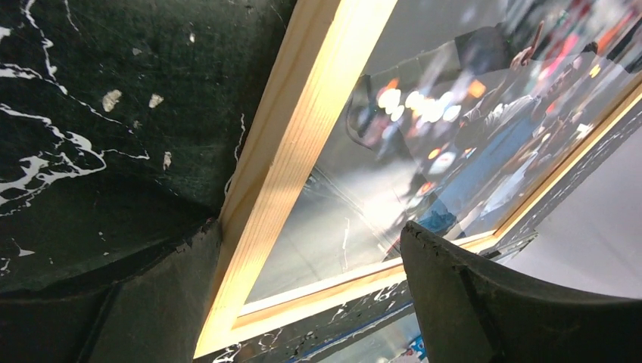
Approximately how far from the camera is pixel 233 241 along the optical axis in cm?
14.4

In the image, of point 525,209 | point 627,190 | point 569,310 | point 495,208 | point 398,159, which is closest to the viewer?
point 569,310

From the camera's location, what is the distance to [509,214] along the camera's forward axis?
45.1 centimetres

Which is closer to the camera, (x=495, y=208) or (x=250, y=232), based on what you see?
(x=250, y=232)

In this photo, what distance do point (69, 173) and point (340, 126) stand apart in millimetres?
101

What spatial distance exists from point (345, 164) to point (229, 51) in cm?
8.2

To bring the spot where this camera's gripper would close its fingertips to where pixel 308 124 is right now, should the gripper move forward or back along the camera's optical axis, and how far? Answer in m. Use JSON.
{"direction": "back", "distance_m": 0.033}

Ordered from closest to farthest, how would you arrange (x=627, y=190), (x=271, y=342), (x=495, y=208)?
1. (x=271, y=342)
2. (x=495, y=208)
3. (x=627, y=190)

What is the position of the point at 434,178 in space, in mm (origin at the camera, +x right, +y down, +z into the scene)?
(85, -4, 234)

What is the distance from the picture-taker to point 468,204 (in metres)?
0.316

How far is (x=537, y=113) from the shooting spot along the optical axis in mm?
263

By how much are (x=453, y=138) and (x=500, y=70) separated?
47 mm

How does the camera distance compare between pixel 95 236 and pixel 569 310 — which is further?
pixel 95 236

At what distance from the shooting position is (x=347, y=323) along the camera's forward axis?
405 mm

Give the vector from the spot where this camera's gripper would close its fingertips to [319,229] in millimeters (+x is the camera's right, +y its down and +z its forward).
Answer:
(5, 9, 44)

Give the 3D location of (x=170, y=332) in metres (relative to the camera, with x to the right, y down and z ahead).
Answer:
(-0.043, 0.044, 0.097)

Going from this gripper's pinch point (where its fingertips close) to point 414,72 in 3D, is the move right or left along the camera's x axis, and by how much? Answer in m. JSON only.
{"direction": "right", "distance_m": 0.048}

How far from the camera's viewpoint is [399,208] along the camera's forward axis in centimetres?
23.4

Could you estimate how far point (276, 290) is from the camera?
212mm

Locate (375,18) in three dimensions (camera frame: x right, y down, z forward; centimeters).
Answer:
(1.9, -5.2, 10.2)

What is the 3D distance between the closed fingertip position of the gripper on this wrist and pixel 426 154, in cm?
9.9

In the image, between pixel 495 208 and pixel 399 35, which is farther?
pixel 495 208

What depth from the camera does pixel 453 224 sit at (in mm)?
333

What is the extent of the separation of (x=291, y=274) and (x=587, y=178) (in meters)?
0.760

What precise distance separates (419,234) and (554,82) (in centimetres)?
20.5

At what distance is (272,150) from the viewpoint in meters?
0.118

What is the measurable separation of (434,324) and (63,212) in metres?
0.129
